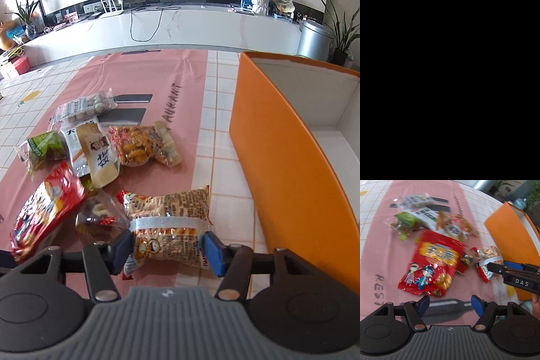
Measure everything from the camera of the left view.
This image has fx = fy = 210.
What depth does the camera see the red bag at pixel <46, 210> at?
I'd say 17.7 centimeters.
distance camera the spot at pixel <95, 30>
Close to 129.3 centimeters.
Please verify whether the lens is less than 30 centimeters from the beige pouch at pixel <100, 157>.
Yes
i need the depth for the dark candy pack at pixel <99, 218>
Estimated at 17.1 centimeters.
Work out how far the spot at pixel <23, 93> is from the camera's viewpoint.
About 39.7 centimeters.
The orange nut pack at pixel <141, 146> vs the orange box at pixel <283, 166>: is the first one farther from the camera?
Yes
